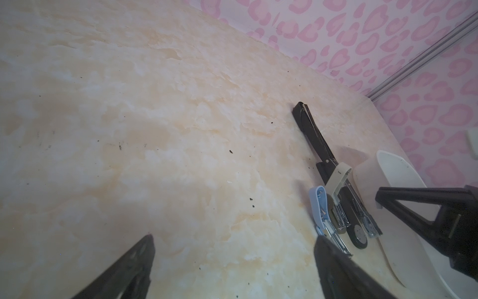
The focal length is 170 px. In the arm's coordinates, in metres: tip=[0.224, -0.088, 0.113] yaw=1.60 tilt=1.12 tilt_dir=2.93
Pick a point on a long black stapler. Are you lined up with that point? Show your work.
Long black stapler: pixel (314, 136)
Spot straight below the gripper: (186, 257)
Offset right in the picture ≈ 0.235 m
Offset up in the picture ≈ 0.209 m
Picture right, in the arm's axes = (cos(yaw), sin(yaw)) = (cos(1.60), sin(1.60)) = (-0.029, 1.000)
Picture up, in the arm's axes = (-sin(yaw), cos(yaw)) = (-1.000, -0.029)
Move = offset right × picture right + offset up × picture up = 0.235 × (-0.029, 1.000) + 0.209 × (-1.000, -0.029) = (-0.216, 0.229) m
New position = tip + move = (0.224, -0.088) + (-0.216, 0.229) = (0.008, 0.141) m
Distance to move = √((-0.216)² + 0.229²) = 0.315 m
Lined up (within 0.02 m)? 0.315 ≥ 0.02, so no
